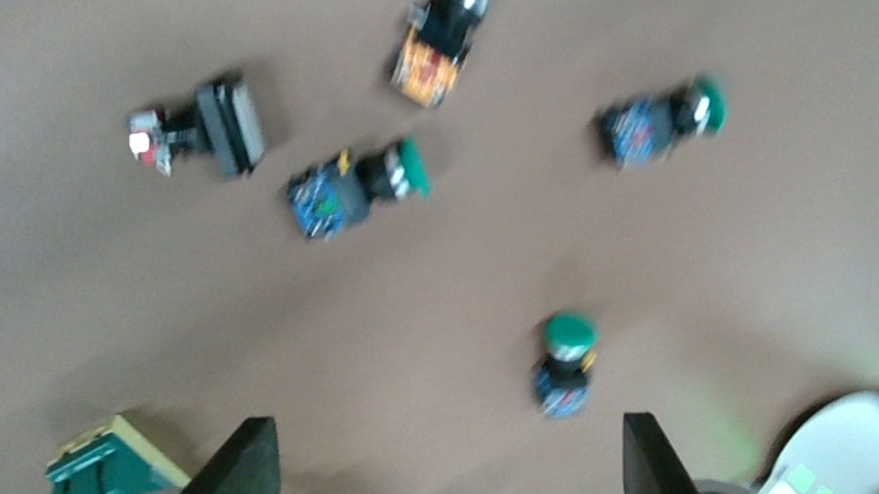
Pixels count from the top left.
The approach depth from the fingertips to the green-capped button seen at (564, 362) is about 10.5 inches.
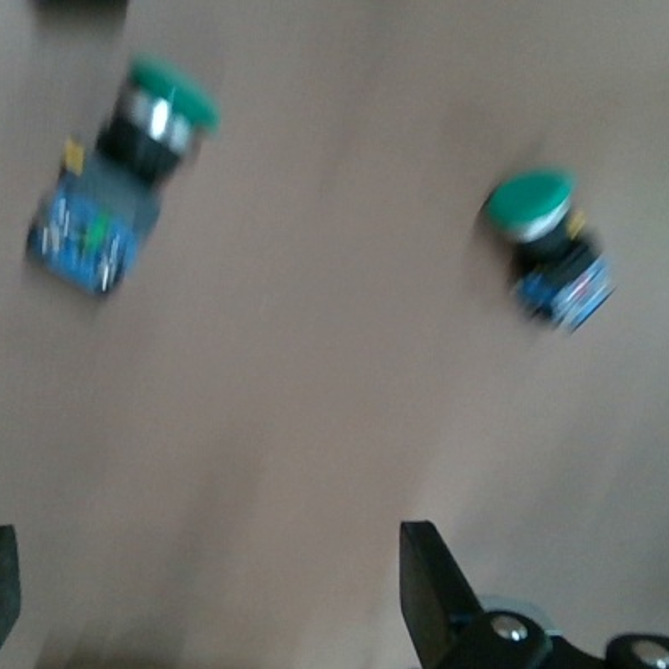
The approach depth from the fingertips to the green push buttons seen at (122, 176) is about 2.7 inches.
